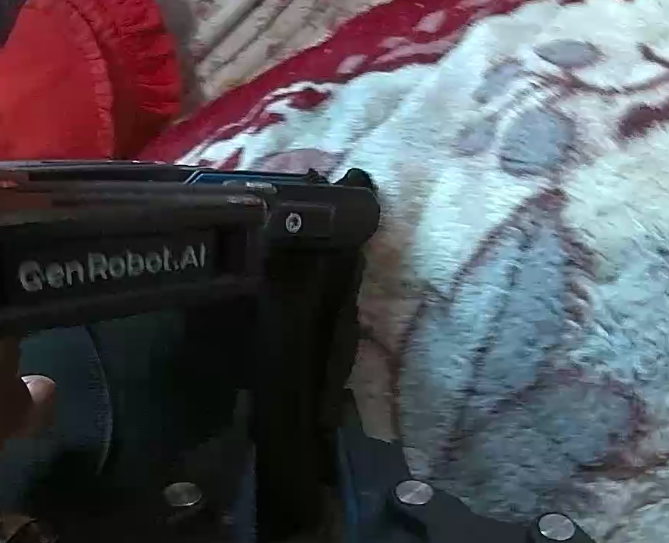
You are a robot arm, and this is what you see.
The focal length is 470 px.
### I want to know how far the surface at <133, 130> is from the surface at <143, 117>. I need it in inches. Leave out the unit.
0.7

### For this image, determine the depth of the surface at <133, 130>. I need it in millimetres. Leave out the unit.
452

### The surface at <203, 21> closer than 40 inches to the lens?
yep

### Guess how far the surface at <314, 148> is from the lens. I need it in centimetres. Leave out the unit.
21.6

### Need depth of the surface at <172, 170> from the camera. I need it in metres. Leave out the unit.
0.141

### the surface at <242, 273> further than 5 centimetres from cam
yep

